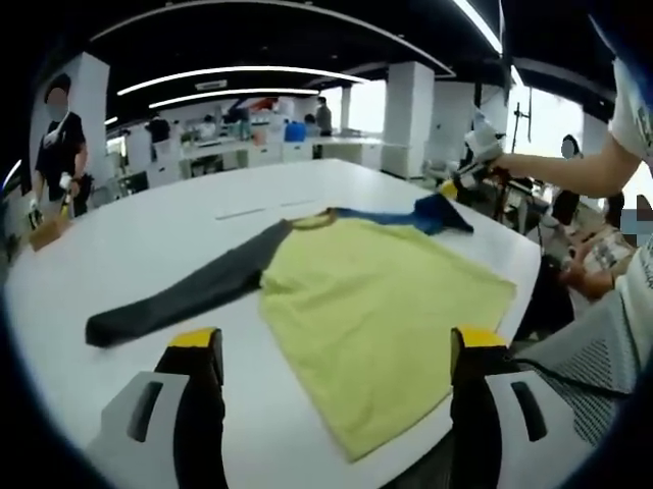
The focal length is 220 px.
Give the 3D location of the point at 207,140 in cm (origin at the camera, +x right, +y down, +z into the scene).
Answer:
(-329.5, -258.2, 444.2)

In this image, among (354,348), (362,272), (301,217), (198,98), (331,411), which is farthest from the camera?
(198,98)

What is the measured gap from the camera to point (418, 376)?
17.9cm

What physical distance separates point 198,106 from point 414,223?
678.8cm

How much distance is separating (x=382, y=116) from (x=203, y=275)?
5.381 meters

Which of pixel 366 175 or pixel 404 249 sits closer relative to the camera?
pixel 404 249

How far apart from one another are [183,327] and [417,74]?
493.7 centimetres

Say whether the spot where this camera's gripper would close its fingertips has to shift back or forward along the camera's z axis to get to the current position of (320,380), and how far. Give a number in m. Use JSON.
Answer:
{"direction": "forward", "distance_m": 0.054}

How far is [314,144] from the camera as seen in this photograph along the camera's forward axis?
99.08 inches

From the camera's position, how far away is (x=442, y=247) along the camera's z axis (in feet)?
1.314

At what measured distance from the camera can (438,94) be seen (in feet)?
12.384

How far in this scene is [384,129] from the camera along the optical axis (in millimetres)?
4217

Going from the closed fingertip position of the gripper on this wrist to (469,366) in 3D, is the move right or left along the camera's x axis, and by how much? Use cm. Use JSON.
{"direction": "right", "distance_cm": 5.7}

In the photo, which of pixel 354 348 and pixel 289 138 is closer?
pixel 354 348

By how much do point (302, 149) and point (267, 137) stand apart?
0.451m

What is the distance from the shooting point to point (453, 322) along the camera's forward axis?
240mm

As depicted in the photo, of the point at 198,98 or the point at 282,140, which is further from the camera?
the point at 198,98

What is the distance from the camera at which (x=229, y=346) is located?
7.87 inches

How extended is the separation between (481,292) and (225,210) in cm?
60.3

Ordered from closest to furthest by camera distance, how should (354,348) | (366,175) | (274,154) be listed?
(354,348), (366,175), (274,154)

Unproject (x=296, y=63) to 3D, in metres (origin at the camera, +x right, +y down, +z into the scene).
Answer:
(-0.969, -4.381, 3.984)

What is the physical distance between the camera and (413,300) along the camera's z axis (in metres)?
0.280

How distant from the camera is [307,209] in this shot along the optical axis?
1.794 ft

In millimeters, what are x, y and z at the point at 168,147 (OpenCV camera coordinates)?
(-1742, -973, 1607)

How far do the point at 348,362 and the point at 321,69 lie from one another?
6235 millimetres

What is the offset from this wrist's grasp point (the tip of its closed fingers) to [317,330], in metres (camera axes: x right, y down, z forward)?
(-0.018, 0.053, 0.109)

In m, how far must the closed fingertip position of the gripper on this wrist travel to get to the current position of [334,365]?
0.104
